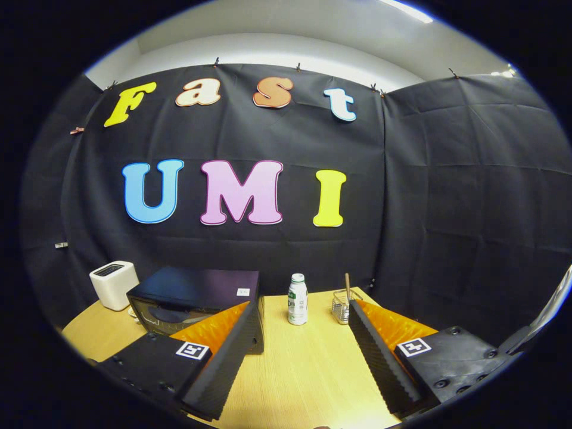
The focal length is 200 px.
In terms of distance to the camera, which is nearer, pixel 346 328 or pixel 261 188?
pixel 346 328

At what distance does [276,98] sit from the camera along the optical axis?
858mm

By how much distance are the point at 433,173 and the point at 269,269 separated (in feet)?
3.21

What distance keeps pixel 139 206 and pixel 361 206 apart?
1126mm

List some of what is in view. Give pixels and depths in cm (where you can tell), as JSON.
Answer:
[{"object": "wooden table", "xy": [300, 369]}, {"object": "wooden stick", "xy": [347, 283], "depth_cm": 59.7}, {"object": "black toaster oven", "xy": [192, 297], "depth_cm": 36.3}, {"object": "green label", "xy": [297, 300], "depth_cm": 52.6}, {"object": "white pop-up toaster", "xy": [114, 285]}]

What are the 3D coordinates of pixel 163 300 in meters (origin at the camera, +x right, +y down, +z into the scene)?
(-0.279, 0.210, 0.331)

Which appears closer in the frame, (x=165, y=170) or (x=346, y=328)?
(x=346, y=328)

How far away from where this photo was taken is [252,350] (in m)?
0.35

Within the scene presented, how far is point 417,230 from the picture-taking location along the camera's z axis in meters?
0.84

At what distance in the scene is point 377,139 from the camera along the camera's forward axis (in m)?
1.01

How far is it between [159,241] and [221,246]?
0.984 feet

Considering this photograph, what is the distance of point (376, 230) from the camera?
1.03 meters

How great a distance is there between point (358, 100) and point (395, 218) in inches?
34.39

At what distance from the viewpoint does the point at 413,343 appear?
5.3 centimetres

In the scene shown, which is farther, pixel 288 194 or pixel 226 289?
pixel 288 194

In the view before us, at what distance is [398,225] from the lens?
947 mm

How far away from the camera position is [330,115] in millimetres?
937

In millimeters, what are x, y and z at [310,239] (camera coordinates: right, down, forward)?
(115, 136, 928)
